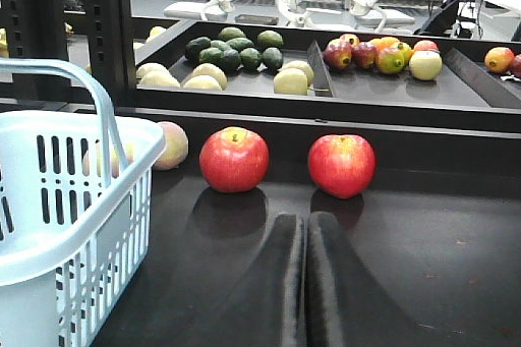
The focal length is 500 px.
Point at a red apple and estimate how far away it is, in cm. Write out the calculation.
Pixel: (233, 158)
Edges: (199, 159), (268, 159)
Span in the image = 268 - 199 = 69 px
True span ~ 9.5 cm
Depth = focal length * true span / span in the image = 500 * 9.5 / 69 = 68.8 cm
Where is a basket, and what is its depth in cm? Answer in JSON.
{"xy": [64, 247], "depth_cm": 33.7}
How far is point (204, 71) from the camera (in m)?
1.062
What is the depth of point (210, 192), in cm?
72.8
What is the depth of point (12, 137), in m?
0.551
